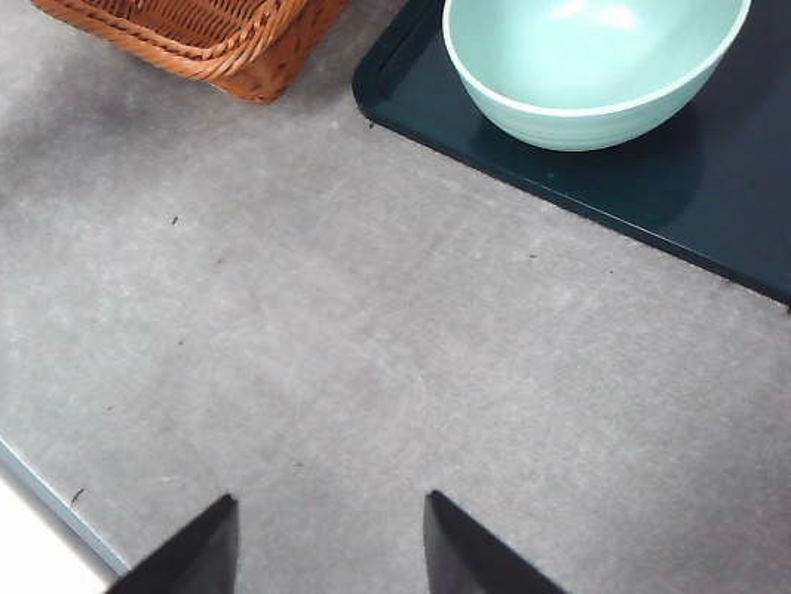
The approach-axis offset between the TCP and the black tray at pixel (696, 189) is 7.7 inches.
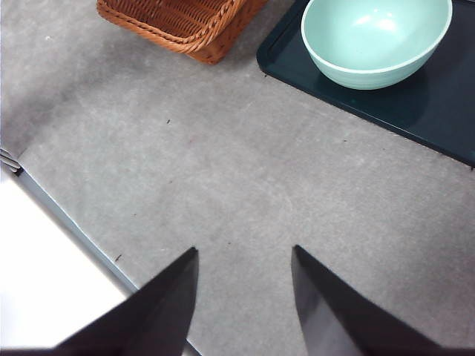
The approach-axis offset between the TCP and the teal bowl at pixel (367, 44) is 10.4 inches.
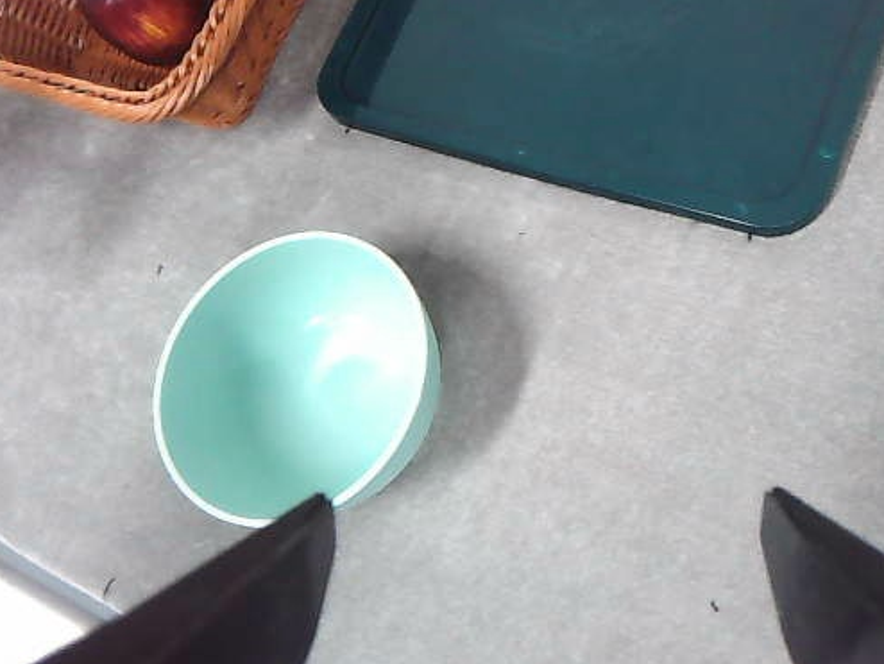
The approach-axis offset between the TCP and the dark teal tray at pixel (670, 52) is 11.7 inches.
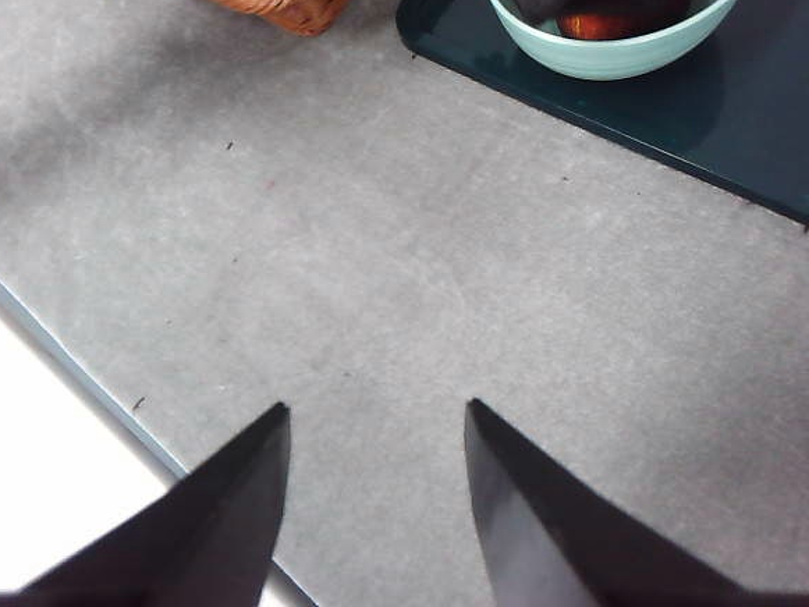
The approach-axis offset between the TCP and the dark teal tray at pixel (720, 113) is 7.7 inches.
